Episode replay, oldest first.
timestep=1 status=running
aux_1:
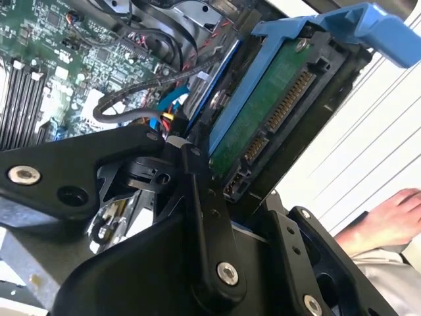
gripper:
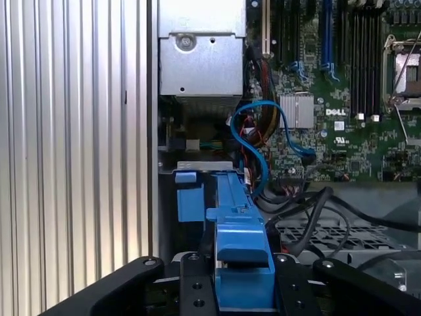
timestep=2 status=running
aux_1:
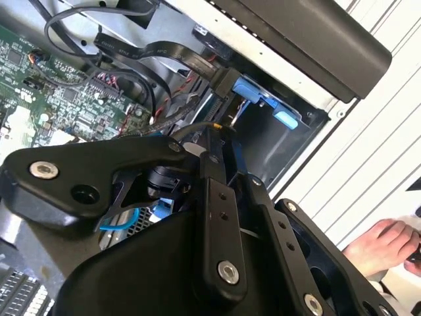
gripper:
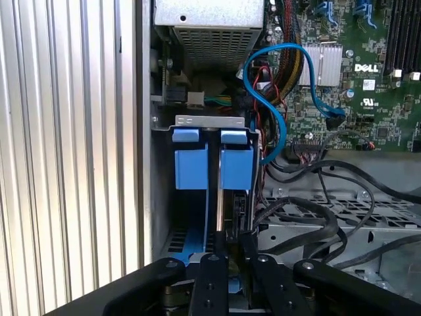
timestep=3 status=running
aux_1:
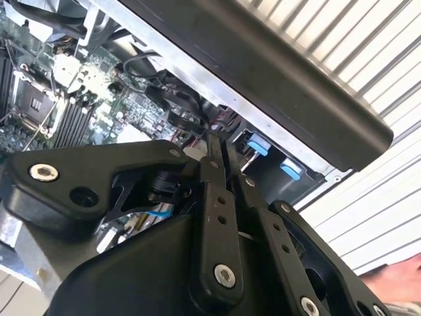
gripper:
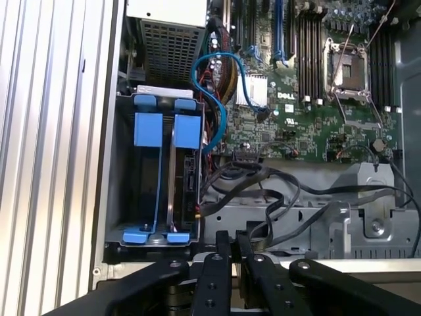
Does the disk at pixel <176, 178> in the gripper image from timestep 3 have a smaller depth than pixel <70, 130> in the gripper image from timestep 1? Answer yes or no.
yes

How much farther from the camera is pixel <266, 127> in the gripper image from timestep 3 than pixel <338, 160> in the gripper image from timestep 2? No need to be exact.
5 cm

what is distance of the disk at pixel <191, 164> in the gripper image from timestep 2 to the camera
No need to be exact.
17 cm

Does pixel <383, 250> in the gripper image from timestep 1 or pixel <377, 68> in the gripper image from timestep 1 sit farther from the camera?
pixel <377, 68> in the gripper image from timestep 1

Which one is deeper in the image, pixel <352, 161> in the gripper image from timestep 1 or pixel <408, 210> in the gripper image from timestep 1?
pixel <352, 161> in the gripper image from timestep 1

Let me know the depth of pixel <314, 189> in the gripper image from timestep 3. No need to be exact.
38 cm

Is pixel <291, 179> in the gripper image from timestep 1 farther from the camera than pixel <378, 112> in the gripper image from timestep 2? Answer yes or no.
yes

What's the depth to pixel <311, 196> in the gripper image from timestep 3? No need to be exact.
37 cm

